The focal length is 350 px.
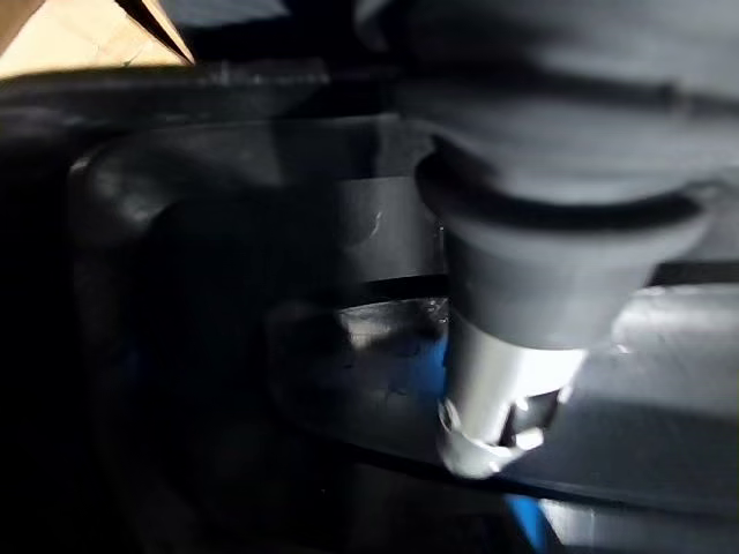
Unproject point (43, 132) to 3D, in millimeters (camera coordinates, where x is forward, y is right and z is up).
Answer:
(98, -95, 44)

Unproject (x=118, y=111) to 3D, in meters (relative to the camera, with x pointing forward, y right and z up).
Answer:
(0.094, -0.070, 0.048)

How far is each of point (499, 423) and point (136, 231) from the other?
143 millimetres

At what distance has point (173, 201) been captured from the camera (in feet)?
0.45

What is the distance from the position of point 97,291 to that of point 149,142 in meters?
0.06

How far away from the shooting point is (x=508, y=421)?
0.260ft

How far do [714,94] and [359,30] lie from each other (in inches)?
2.14

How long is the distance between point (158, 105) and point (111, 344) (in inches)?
3.65

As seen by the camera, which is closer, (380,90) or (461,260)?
(461,260)

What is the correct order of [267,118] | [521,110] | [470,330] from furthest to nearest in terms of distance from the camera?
[267,118], [470,330], [521,110]

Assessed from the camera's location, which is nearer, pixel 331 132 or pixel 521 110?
pixel 521 110

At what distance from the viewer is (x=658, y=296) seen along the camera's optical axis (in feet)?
0.43

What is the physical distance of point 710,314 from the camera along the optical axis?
0.13 metres

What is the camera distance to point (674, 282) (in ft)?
0.42

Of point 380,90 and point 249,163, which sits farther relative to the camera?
point 249,163

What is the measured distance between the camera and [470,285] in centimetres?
6.2

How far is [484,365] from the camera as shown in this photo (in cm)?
7.2

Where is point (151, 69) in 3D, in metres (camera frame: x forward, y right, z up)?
(0.084, -0.055, 0.053)

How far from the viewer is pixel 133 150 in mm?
114

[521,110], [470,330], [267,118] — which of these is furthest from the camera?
[267,118]

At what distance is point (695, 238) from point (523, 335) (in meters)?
0.03

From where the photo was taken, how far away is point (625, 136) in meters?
0.04
